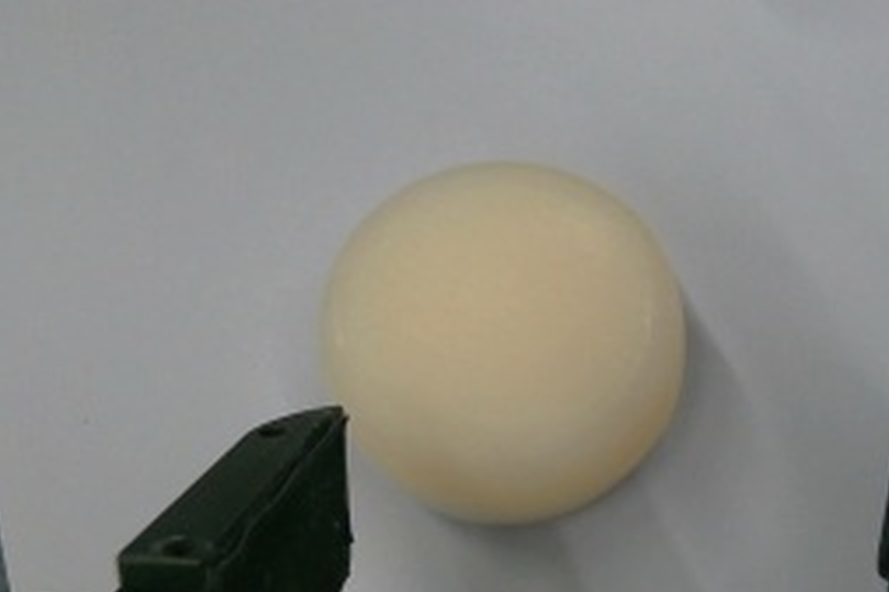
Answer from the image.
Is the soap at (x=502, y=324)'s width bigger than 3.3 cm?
yes
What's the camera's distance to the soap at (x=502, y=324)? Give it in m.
0.132
